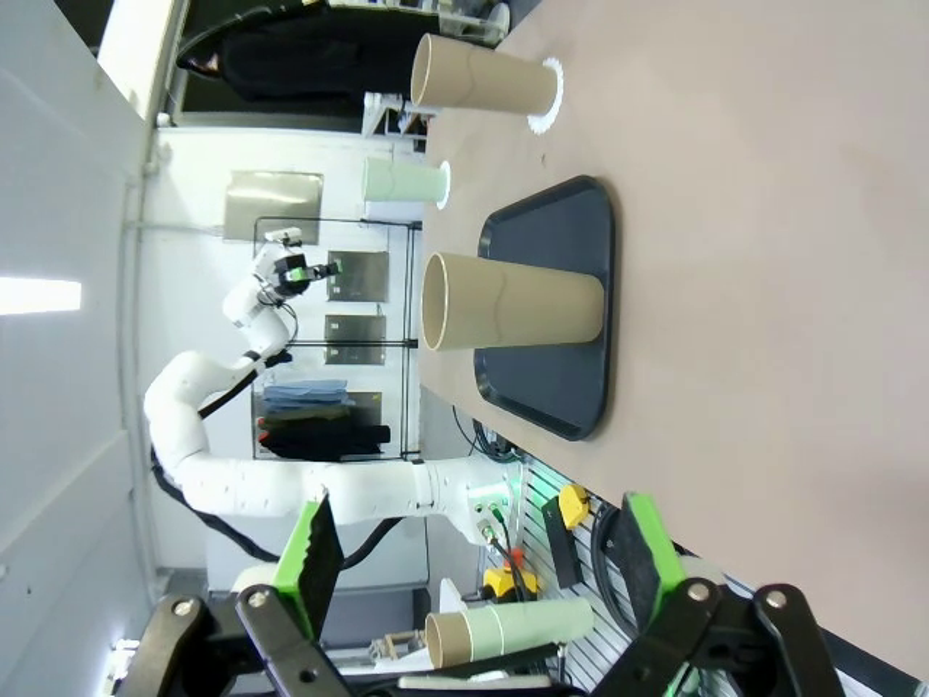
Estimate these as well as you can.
[request] How long is the tan cup located at <482, 304>, measured along its longest visible side? [centimetres] Round it. Reply in plain English.
[reply] Taking its longest dimension, the tan cup located at <482, 304> measures about 17 centimeters.
[request] Is the breadth of the tan cup located at <482, 304> smaller than 10 centimeters?
[reply] yes
[request] How far does the camera sit from the tan cup located at <482, 304>? [centimetres] Round it. Reply in plain English.
[reply] Seen from the camera, the tan cup located at <482, 304> lies at a depth of 43 centimeters.
